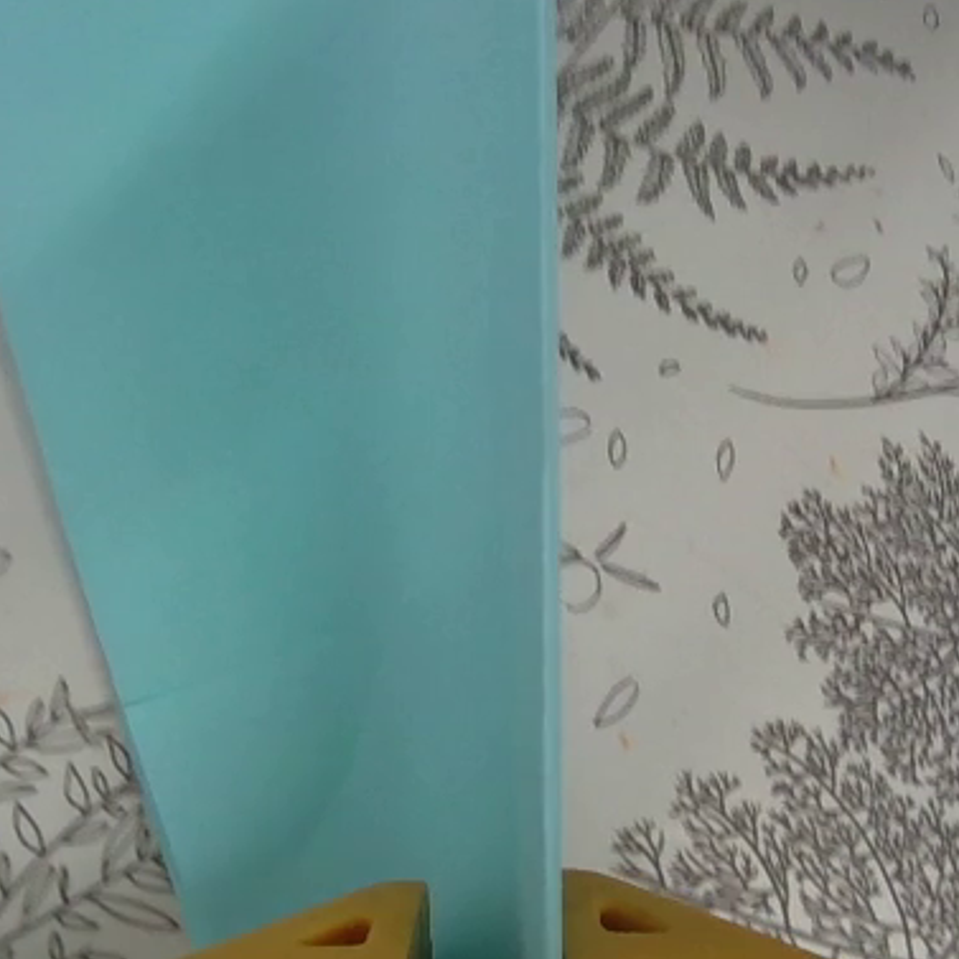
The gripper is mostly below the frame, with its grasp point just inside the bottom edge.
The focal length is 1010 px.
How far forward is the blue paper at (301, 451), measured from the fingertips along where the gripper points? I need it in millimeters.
39 millimeters
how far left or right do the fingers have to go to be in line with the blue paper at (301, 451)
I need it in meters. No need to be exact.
left: 0.02 meters
